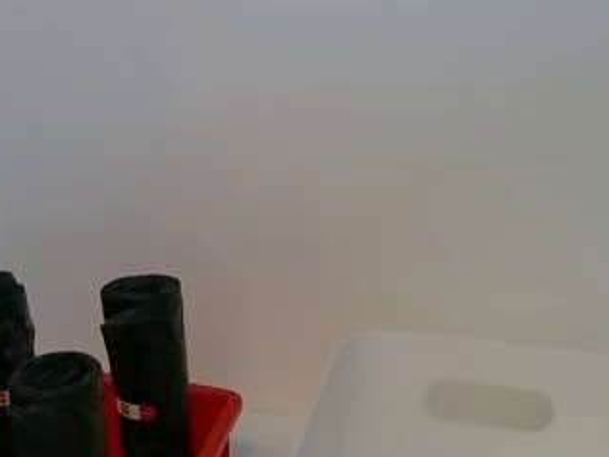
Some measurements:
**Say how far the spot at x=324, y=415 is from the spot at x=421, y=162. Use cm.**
I get 19.0 centimeters.

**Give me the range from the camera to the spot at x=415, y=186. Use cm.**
53.0 centimeters.

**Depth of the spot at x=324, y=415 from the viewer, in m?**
0.426 meters, roughly.

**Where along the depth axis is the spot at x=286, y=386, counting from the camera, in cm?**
Roughly 60.1 centimeters.

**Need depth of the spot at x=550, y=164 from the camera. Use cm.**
Somewhere near 50.9 centimeters.

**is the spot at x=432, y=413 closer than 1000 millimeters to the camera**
yep

